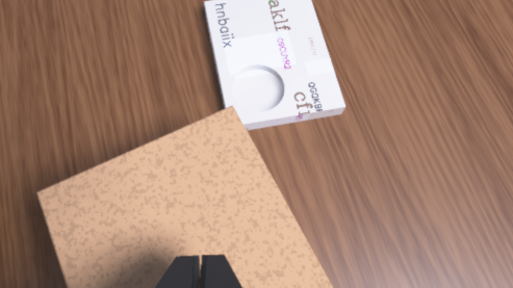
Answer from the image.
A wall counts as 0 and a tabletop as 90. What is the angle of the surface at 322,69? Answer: about 90°
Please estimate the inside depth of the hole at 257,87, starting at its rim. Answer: about 0.6 cm
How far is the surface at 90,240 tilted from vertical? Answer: about 90°
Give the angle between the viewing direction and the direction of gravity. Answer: about 21°
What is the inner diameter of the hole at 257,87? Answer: about 3.2 cm
